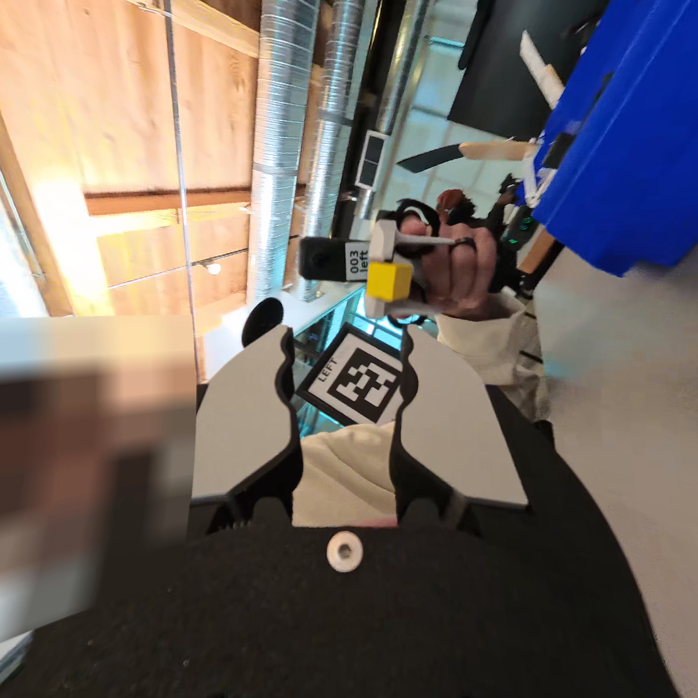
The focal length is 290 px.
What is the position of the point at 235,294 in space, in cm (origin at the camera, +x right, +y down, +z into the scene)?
(-151.7, -72.6, 391.1)

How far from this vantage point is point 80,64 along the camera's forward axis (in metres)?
1.761

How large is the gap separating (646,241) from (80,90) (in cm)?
289.5

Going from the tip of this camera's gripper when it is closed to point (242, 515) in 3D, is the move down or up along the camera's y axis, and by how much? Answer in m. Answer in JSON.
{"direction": "down", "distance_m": 0.046}

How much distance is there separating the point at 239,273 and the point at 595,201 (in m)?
4.060

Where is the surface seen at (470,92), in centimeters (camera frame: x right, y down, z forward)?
(127.5, -268.8, 307.0)

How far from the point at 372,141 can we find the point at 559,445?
4.754m

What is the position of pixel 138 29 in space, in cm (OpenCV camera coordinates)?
(-137.6, -208.9, 191.3)

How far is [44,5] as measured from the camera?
1.547m

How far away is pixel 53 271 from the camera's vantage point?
174.4 cm

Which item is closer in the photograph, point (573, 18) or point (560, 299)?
point (560, 299)

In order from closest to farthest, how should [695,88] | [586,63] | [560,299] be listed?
[695,88]
[560,299]
[586,63]

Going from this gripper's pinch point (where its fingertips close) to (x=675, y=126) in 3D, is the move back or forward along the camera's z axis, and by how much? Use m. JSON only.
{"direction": "forward", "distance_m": 0.056}

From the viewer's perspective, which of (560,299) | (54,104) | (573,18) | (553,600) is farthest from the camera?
(573,18)

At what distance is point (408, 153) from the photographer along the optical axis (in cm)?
460.0

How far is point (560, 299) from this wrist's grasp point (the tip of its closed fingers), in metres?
0.458

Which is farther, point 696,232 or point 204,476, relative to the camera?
point 696,232

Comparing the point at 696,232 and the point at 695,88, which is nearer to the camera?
the point at 695,88

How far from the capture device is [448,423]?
0.257ft

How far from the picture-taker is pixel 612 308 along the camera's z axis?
0.296 metres

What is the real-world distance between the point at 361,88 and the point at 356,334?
4433 mm

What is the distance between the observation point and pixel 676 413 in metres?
0.170

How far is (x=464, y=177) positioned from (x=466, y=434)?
5.336m

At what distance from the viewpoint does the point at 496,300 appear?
12.09 inches

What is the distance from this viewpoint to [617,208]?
0.750 ft

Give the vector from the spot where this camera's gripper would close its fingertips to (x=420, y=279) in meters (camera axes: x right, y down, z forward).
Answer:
(0.063, -0.051, 0.112)

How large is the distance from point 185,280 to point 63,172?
165.2 cm
